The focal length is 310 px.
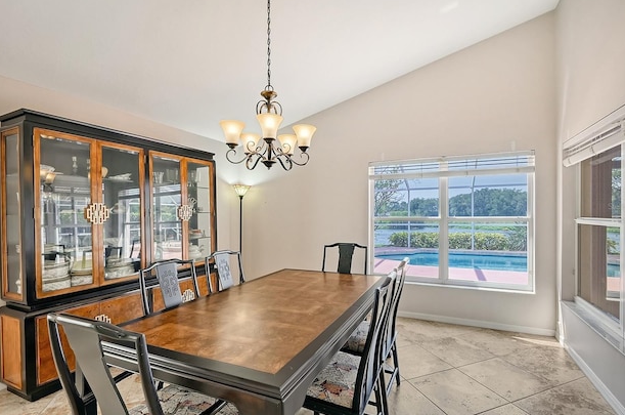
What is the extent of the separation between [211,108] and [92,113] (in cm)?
116

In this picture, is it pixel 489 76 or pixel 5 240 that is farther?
pixel 489 76

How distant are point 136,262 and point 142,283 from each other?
1.23m

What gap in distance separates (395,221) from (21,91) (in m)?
4.00

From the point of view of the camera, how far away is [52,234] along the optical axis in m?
2.48

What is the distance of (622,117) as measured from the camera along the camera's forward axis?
6.76ft

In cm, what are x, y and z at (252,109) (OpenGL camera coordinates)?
(-74, 122, -389)

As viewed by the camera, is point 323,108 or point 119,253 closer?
point 119,253

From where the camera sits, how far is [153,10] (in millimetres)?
2202

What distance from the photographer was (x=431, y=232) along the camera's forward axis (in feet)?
13.3

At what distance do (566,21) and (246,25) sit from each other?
3.08 meters

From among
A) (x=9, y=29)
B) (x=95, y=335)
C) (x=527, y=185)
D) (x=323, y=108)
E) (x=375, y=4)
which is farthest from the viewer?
(x=323, y=108)

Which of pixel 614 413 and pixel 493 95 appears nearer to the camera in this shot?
pixel 614 413

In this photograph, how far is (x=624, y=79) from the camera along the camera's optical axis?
2034 millimetres

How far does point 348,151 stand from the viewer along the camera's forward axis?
437 cm

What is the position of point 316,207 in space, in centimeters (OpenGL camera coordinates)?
(6, 0, -455)

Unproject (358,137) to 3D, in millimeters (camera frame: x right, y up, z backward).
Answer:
(640, 961, -4318)

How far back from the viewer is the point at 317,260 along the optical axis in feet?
14.9

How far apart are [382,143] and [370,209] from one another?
0.89 m

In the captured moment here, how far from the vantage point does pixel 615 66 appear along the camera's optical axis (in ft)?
7.02

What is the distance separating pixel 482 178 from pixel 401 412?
2796 mm

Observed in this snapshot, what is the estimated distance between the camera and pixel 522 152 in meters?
3.50

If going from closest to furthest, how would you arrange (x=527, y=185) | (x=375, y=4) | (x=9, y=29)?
(x=9, y=29)
(x=375, y=4)
(x=527, y=185)
